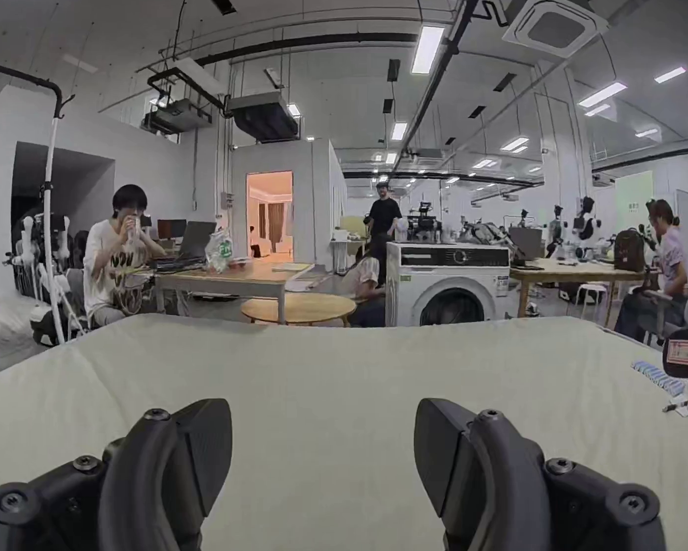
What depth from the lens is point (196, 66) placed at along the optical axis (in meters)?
2.827

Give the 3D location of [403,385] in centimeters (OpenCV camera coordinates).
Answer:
(13.5, 24.2, 58.3)

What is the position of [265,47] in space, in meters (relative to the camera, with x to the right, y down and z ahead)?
(-1.030, -3.234, 3.012)

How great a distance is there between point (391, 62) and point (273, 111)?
136.61 inches

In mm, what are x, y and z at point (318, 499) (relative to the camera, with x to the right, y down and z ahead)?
(-25, 282, 280)

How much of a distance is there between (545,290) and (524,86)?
229.03 inches

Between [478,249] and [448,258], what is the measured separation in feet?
0.535

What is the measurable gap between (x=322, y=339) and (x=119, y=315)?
1.145m

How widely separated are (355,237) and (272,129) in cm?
310.0

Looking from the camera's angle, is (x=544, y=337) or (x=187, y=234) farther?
(x=187, y=234)

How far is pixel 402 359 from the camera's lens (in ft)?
2.392

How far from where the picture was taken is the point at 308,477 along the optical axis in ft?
1.047

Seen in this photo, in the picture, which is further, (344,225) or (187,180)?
(344,225)

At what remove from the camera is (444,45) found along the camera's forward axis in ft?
10.050

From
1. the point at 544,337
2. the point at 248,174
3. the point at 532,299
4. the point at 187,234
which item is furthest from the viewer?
the point at 248,174

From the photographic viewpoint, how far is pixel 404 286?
131.3cm

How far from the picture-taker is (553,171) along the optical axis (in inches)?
198.78

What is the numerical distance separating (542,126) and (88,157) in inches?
362.49

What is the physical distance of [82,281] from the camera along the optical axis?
1.280m

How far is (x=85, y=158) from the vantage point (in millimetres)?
2901

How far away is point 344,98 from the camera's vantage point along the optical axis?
23.796 ft

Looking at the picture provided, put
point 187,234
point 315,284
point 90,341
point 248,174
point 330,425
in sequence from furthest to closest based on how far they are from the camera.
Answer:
point 248,174 → point 315,284 → point 187,234 → point 90,341 → point 330,425
